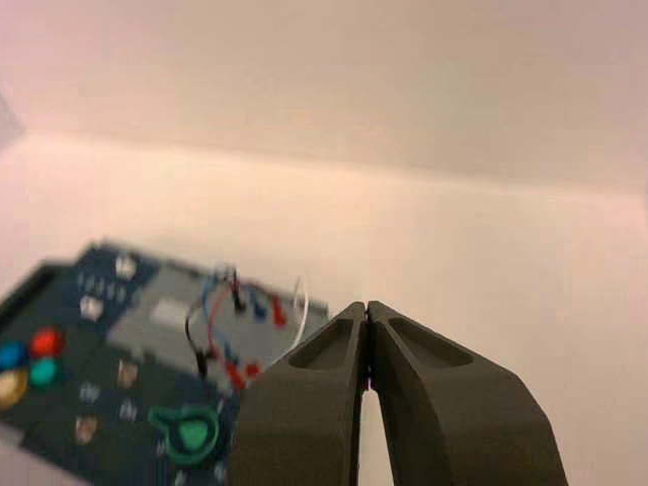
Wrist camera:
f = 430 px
Between the spot at pixel [169, 425] and the spot at pixel [318, 414], the one lying at greater depth is the spot at pixel [169, 425].
Between the spot at pixel [516, 194] and the spot at pixel [429, 439], the one lying at greater depth is the spot at pixel [516, 194].
Between the spot at pixel [194, 389] and the spot at pixel [206, 449], the one lying at greater depth is the spot at pixel [194, 389].
The spot at pixel [57, 117] sits 0.779 m from the camera.
Measured in 3D, the distance from the spot at pixel [429, 439] to the spot at pixel [206, 449] is 0.327 m.
